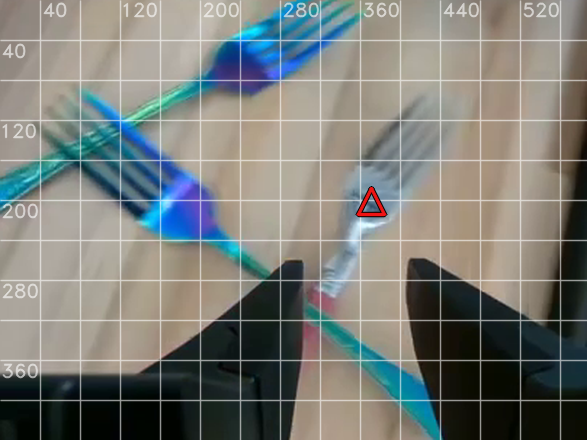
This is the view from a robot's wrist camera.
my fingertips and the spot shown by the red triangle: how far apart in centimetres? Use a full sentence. From the fingertips, the distance to the spot shown by the red triangle comes to 9.8 centimetres.
